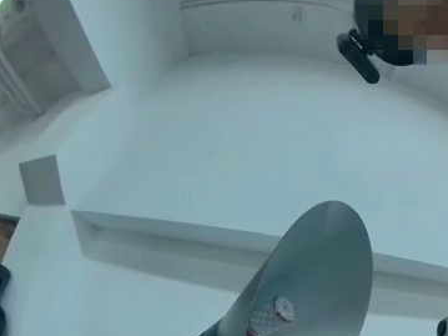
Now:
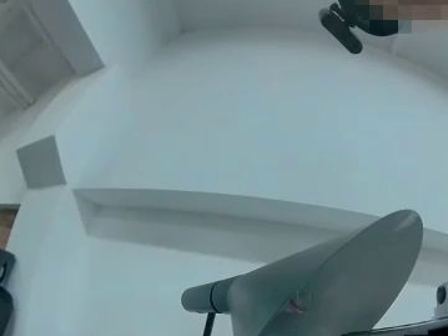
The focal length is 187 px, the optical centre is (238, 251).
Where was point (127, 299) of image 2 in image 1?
[120, 326]
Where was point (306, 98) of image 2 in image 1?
[308, 128]
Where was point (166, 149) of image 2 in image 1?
[166, 176]
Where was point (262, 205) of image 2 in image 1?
[260, 240]
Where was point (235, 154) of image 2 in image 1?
[234, 186]
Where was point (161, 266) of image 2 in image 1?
[156, 295]
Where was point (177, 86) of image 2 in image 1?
[181, 111]
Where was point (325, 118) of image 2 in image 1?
[326, 149]
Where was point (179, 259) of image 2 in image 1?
[174, 289]
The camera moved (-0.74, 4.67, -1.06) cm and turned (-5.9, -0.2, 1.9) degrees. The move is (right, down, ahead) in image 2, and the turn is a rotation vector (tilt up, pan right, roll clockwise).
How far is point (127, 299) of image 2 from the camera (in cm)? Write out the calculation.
Match in image 1: (120, 326)
Lens distortion: too large to triangulate
Depth ≈ 62.1 cm
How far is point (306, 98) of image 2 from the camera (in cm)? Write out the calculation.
Match in image 1: (308, 128)
Lens distortion: too large to triangulate
Depth ≈ 61.2 cm
